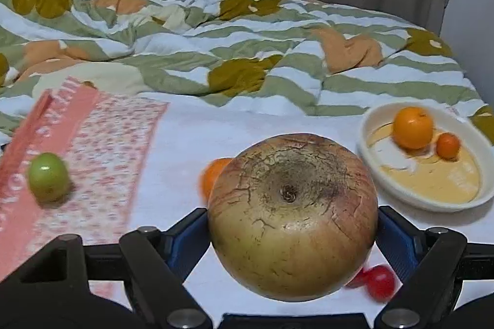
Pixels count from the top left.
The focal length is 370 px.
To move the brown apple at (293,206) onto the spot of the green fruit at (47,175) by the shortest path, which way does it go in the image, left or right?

Left.

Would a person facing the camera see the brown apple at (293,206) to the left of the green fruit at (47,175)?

Yes.

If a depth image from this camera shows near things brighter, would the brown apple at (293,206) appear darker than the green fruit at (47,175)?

No.

